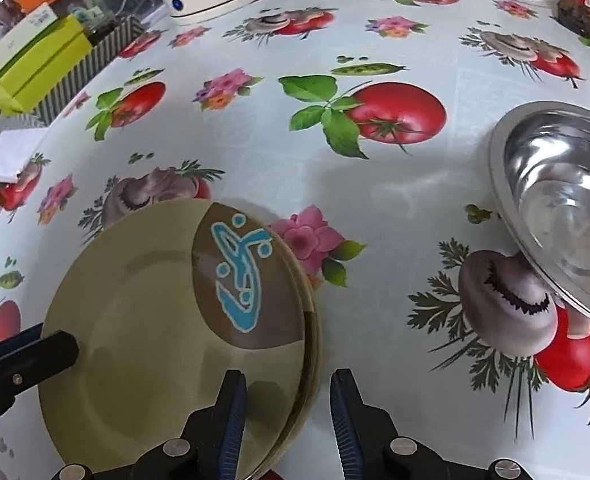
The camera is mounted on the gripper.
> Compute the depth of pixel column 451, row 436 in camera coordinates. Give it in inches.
4.6 in
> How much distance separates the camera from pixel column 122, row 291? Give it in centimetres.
15.3 cm
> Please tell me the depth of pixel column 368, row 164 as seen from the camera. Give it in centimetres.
19.4 cm
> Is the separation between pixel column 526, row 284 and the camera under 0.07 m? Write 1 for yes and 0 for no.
0
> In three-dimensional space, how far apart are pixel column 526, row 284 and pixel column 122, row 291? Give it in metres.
0.194 m
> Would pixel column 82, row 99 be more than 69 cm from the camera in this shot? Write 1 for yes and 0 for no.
0
